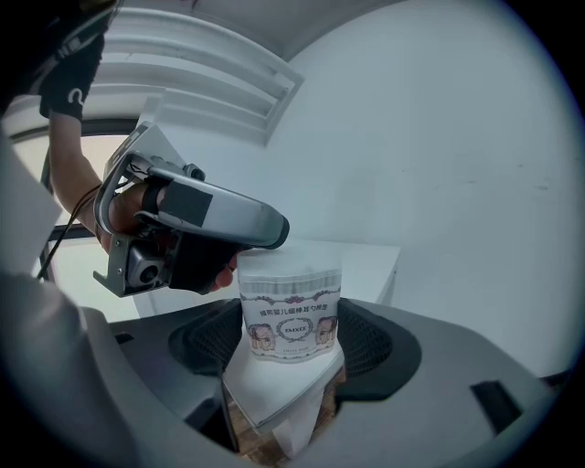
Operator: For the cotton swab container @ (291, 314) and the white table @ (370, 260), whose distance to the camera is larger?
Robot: the white table
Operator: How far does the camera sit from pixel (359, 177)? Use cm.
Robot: 59.1 centimetres
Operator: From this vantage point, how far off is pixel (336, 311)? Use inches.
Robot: 3.3 inches
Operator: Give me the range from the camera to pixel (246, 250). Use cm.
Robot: 9.4 centimetres
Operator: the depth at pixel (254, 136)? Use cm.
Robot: 107.1 centimetres
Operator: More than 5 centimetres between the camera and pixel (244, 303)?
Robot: yep
